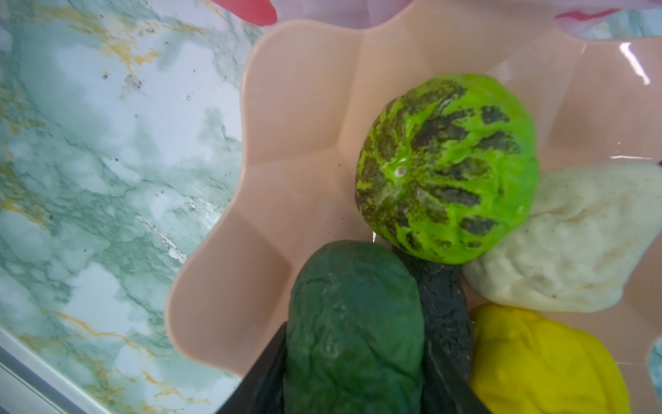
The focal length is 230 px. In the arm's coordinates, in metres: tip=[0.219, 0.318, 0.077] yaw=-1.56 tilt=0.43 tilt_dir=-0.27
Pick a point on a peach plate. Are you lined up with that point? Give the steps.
Peach plate: at (304, 107)
Where the gripper would land: (345, 334)
Error right in the picture: about -0.016 m
Error up in the picture: about 0.087 m
Picture right, in the arm's axes = (cos(yaw), sin(yaw)) = (cos(-1.56), sin(-1.56)) = (0.011, -1.000)
Picture up, in the arm's axes = (-sin(yaw), cos(yaw)) = (1.000, 0.011)
Move = error right * picture right + error up * picture up = -0.016 * (0.011, -1.000) + 0.087 * (1.000, 0.011) = (0.087, 0.017) m
Target = tip + move = (0.219, 0.318) + (0.087, 0.017) = (0.306, 0.335) m
Length of the move = sqrt(0.087^2 + 0.017^2) = 0.089 m
Lined up (within 0.02 m)? 0.089 >= 0.02, so no
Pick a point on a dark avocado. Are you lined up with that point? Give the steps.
Dark avocado: at (354, 329)
Where the gripper would land: (345, 334)
Error right in the picture: about -0.001 m
Error up in the picture: about 0.018 m
Picture right, in the arm's axes = (cos(yaw), sin(yaw)) = (cos(-1.56), sin(-1.56)) = (0.011, -1.000)
Picture up, in the arm's axes = (-sin(yaw), cos(yaw)) = (1.000, 0.011)
Move = error right * picture right + error up * picture up = -0.001 * (0.011, -1.000) + 0.018 * (1.000, 0.011) = (0.018, 0.001) m
Target = tip + move = (0.219, 0.318) + (0.018, 0.001) = (0.237, 0.319) m
Length of the move = sqrt(0.018^2 + 0.001^2) = 0.018 m
Lined up (within 0.02 m)? 0.018 < 0.02, so yes
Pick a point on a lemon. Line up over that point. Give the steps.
Lemon: at (537, 362)
Where the gripper would land: (345, 334)
Error right in the picture: about 0.082 m
Error up in the picture: about -0.013 m
Picture right, in the arm's axes = (cos(yaw), sin(yaw)) = (cos(-1.56), sin(-1.56)) = (0.011, -1.000)
Picture up, in the arm's axes = (-sin(yaw), cos(yaw)) = (1.000, 0.011)
Move = error right * picture right + error up * picture up = 0.082 * (0.011, -1.000) + (-0.013) * (1.000, 0.011) = (-0.012, -0.082) m
Target = tip + move = (0.219, 0.318) + (-0.012, -0.082) = (0.207, 0.236) m
Length of the move = sqrt((-0.012)^2 + (-0.082)^2) = 0.083 m
Lined up before the move (within 0.02 m)? 0.083 >= 0.02, so no
